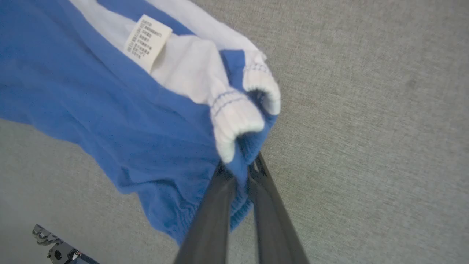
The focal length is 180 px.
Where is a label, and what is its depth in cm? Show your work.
Location: (147, 41)
Edge pixels: (135, 62), (157, 21)
Span in the image = √((157 - 135)² + (62 - 21)²) = 47 px
True span ≈ 2.7 cm
Depth = focal length · true span / span in the image = 180 · 2.7 / 47 = 10.3 cm
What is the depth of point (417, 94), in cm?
10.8
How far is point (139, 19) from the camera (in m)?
0.114
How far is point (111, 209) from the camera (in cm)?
15.0
